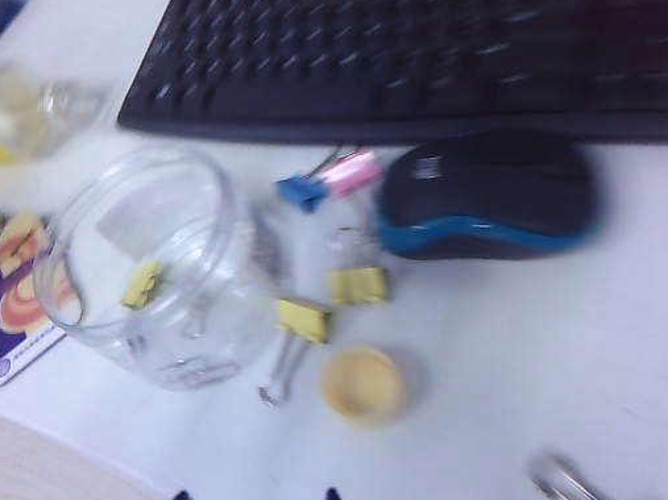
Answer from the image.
Prompt: Can you estimate how far the surface at (506, 16) is from the surface at (149, 120)? Tell me briefly.
Response: It's about 22.4cm.

Prompt: Quick one: how much further out is the surface at (149, 120) than the surface at (639, 109)? Tell me briefly.
Response: I'd say 13.3cm.

Prompt: farther from camera: the surface at (506, 16) or the surface at (223, 125)? Tell me briefly.
Response: It's the surface at (223, 125).

Prompt: I want to know how far the surface at (460, 336) is from the camera. Tell me briefly.
Response: It's about 24.8cm away.

Prompt: Which is nearer to the camera, would you say: the surface at (590, 353) or the surface at (445, 119)? Tell me briefly.
Response: The surface at (590, 353) is in front.

Prompt: how far away is the surface at (590, 353) from the surface at (223, 125)
Tell me briefly.
Response: Roughly 23.8cm.

